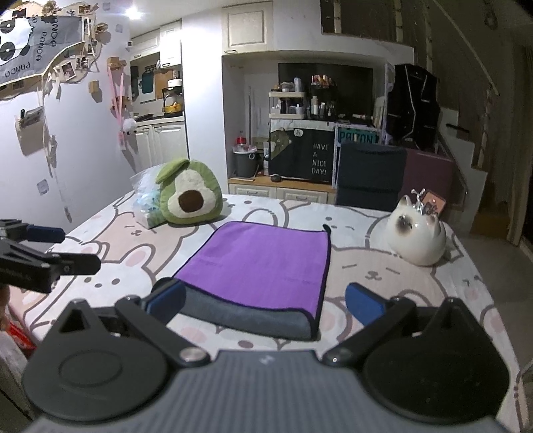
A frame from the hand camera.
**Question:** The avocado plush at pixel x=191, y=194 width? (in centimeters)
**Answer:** The avocado plush at pixel x=191, y=194 measures 16.8 cm across.

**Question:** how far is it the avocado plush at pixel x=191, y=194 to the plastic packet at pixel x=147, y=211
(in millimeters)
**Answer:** The plastic packet at pixel x=147, y=211 lies at a distance from the avocado plush at pixel x=191, y=194 of about 137 mm.

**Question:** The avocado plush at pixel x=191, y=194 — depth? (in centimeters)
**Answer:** The avocado plush at pixel x=191, y=194 has a depth from the camera of 63.9 cm.

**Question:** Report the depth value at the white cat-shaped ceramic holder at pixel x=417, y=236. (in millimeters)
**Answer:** The camera is separated from the white cat-shaped ceramic holder at pixel x=417, y=236 by 470 mm.

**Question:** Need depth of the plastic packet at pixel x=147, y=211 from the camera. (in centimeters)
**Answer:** The distance between the lens and the plastic packet at pixel x=147, y=211 is 62.9 cm.

